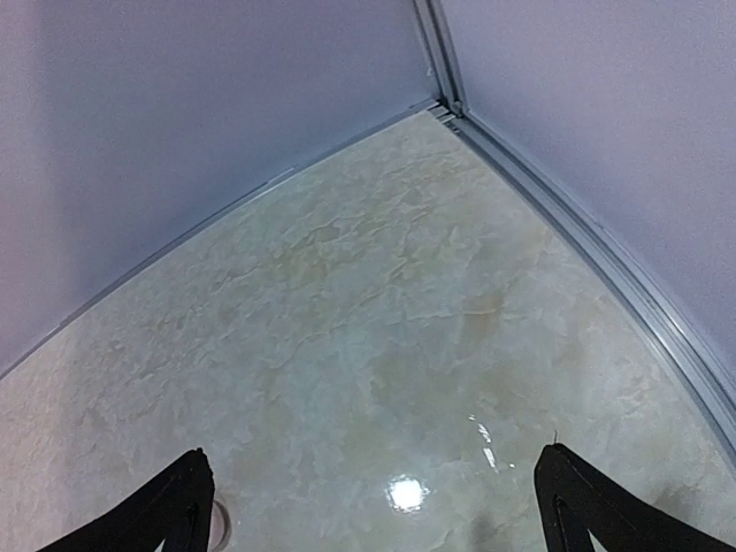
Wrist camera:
How much distance separates the camera from point (186, 420)? Roughly is fine.
=> The depth of point (186, 420) is 34 cm.
How much distance separates the camera from point (626, 280)? Roughly is fine.
=> The depth of point (626, 280) is 28 cm.
How much distance separates the camera from point (82, 496)? Roughly is fine.
=> The depth of point (82, 496) is 32 cm.
How much distance separates the camera from point (644, 428)? Roughly is fine.
=> The depth of point (644, 428) is 21 cm.
How much distance separates the camera from point (211, 208)? Roughly is fine.
=> The depth of point (211, 208) is 53 cm.
